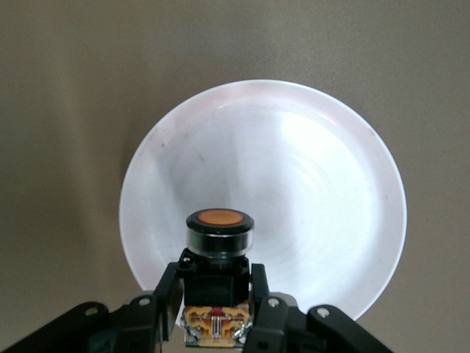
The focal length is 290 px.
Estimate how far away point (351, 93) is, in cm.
18.1
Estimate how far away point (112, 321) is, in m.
0.11
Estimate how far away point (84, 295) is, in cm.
21.9
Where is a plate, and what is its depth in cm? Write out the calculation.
Pixel: (275, 151)
Edge pixels: (126, 173), (405, 212)
Span in the image = sqrt((405 - 126)^2 + (212 - 173)^2) = 282 px
Physical span: about 18.1 cm
Distance from the camera = focal length * physical span / span in the image = 290 * 18.1 / 282 = 18.6 cm
